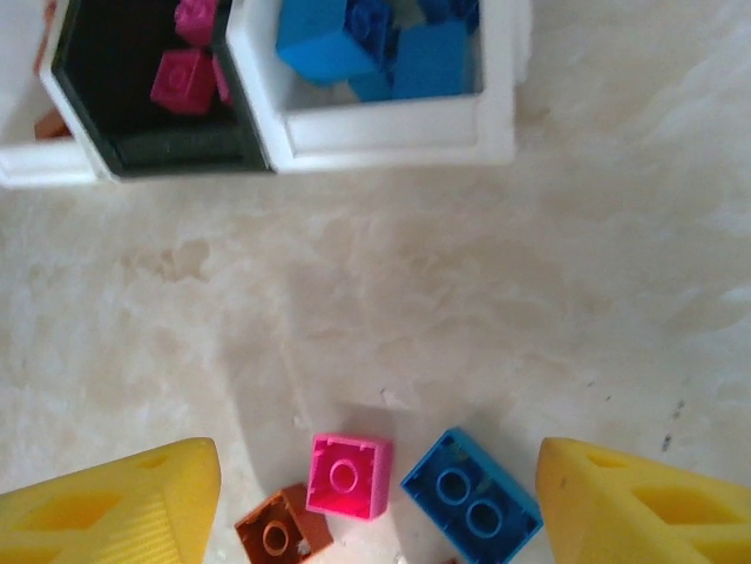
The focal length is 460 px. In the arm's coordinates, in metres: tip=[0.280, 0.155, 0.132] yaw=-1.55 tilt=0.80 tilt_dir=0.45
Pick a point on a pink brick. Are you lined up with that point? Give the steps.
Pink brick: pixel (346, 476)
Where the gripper would land if lowered straight down: (486, 431)
Gap right in the image ≈ -0.058 m
Gap up in the image ≈ -0.018 m
Image right, in the arm's axes = (cos(yaw), sin(yaw)) = (cos(-1.55), sin(-1.55)) = (0.021, -1.000)
Image up, in the arm's axes = (-sin(yaw), cos(yaw)) = (1.000, 0.021)
Move = gap right * image right + gap up * image up = -0.058 * (0.021, -1.000) + (-0.018) * (1.000, 0.021) = (-0.019, 0.058) m
Goal = tip + move = (0.280, 0.155) + (-0.019, 0.058) = (0.261, 0.213) m
Length of the move = sqrt((-0.019)^2 + 0.058^2) = 0.061 m
Lined up (within 0.02 m)? 0.061 >= 0.02, so no
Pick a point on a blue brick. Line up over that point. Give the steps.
Blue brick: pixel (472, 494)
Where the gripper would land if lowered straight down: (486, 431)
Gap right in the image ≈ -0.003 m
Gap up in the image ≈ -0.023 m
Image right, in the arm's axes = (cos(yaw), sin(yaw)) = (cos(-1.55), sin(-1.55)) = (0.021, -1.000)
Image up, in the arm's axes = (-sin(yaw), cos(yaw)) = (1.000, 0.021)
Move = gap right * image right + gap up * image up = -0.003 * (0.021, -1.000) + (-0.023) * (1.000, 0.021) = (-0.023, 0.003) m
Goal = tip + move = (0.280, 0.155) + (-0.023, 0.003) = (0.257, 0.158) m
Length of the move = sqrt((-0.023)^2 + 0.003^2) = 0.023 m
Lined up before moving (within 0.02 m)? 0.023 >= 0.02, so no
